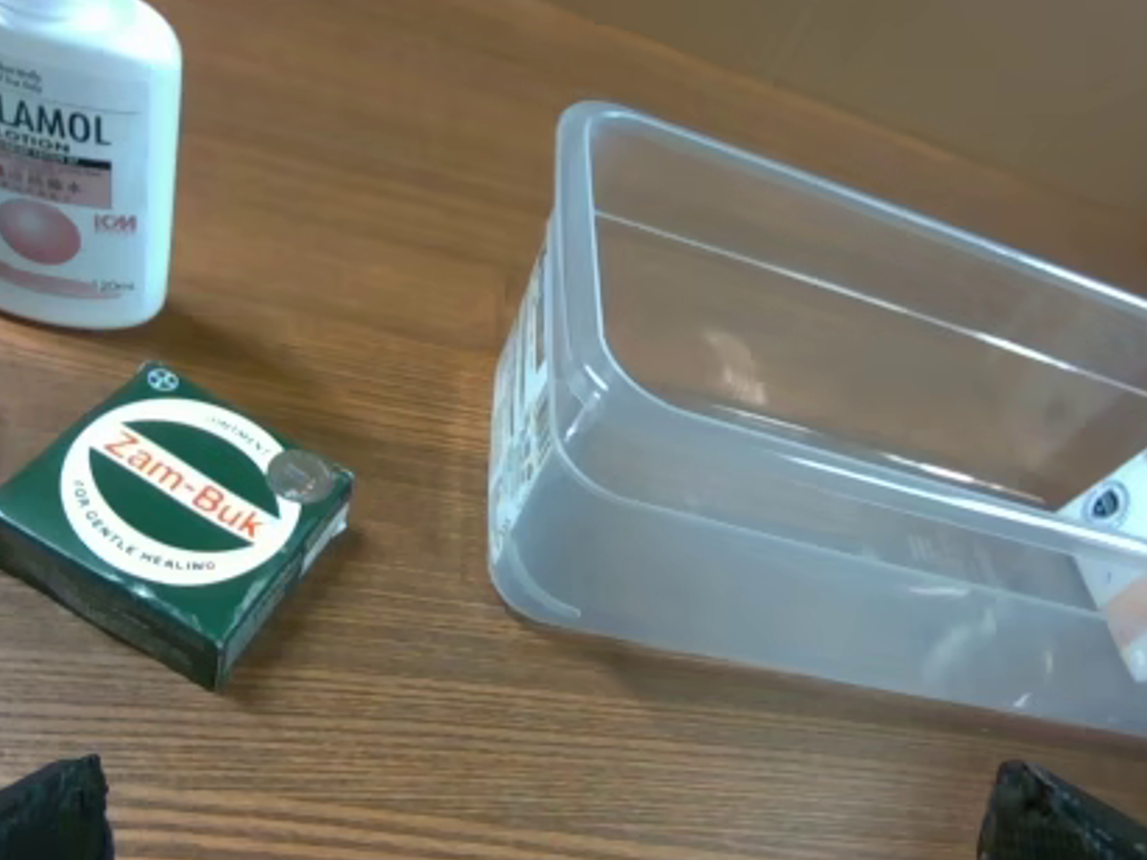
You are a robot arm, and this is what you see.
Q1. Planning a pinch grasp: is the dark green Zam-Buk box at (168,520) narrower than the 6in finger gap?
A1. yes

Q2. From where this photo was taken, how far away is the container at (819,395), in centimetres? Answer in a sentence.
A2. Relative to the camera, the container at (819,395) sits at a depth of 36.0cm.

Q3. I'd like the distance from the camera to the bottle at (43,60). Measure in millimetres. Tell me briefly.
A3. The bottle at (43,60) sits 207mm from the camera.

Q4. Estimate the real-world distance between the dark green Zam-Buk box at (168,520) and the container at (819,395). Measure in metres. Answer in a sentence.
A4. In the real scene, the dark green Zam-Buk box at (168,520) and the container at (819,395) are separated by 0.249m, point to point.

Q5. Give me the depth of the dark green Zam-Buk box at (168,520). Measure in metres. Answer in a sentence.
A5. Measured from the camera, the dark green Zam-Buk box at (168,520) is 0.216m away.

